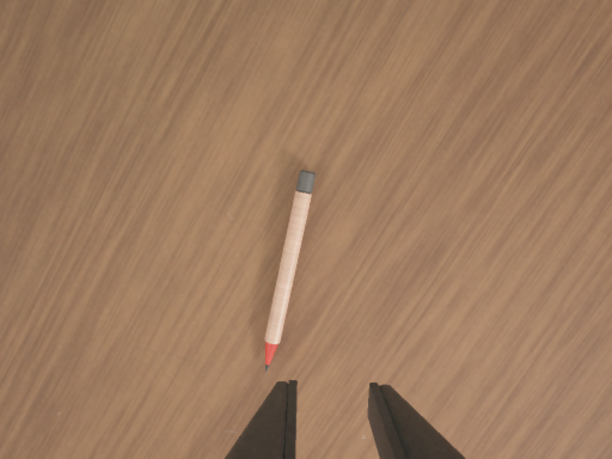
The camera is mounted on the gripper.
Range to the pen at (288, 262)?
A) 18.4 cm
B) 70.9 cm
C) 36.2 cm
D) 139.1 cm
A
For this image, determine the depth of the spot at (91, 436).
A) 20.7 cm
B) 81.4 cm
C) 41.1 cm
A
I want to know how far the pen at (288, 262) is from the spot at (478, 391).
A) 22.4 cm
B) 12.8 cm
B
